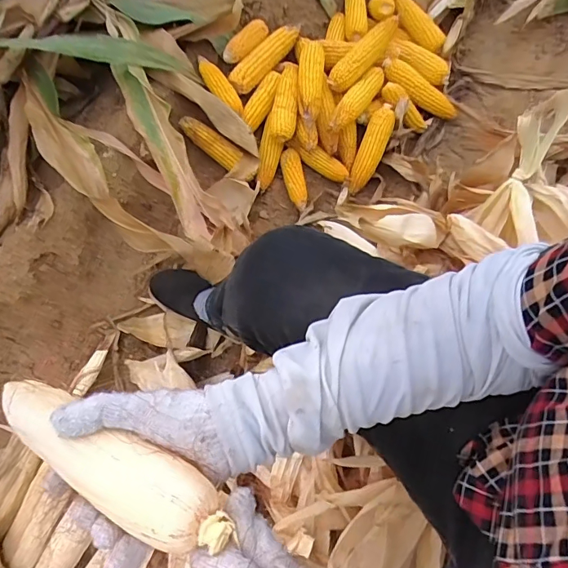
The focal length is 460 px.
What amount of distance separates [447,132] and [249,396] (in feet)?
3.146

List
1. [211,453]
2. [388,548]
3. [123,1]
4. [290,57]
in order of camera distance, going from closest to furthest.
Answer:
[211,453] → [388,548] → [123,1] → [290,57]

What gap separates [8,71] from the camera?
0.897 m

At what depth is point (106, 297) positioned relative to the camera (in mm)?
906

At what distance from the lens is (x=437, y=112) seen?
1.092m

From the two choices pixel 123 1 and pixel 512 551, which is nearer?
pixel 512 551

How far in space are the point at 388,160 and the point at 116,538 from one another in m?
0.922

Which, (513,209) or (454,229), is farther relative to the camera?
(454,229)

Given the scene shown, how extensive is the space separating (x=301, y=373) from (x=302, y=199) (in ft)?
2.261

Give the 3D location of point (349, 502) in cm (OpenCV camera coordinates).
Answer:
(8.8, 29.1, 60.8)

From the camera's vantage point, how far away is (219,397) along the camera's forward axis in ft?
1.156

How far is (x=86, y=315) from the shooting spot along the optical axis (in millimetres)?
888

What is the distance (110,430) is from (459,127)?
104.7 cm

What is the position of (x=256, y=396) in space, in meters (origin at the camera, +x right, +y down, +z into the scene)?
(-0.021, 0.086, 0.351)

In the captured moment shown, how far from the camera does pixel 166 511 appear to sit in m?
0.304

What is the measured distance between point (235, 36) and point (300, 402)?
91.6 centimetres

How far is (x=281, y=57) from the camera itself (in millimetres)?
1043

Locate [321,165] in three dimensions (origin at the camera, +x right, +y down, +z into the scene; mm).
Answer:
(85, -267, 1025)

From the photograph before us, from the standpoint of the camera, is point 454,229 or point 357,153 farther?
point 357,153

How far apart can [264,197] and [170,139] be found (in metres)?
0.235

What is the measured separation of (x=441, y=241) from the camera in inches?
28.99

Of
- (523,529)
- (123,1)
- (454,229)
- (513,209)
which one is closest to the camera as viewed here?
(523,529)

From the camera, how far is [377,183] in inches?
40.99
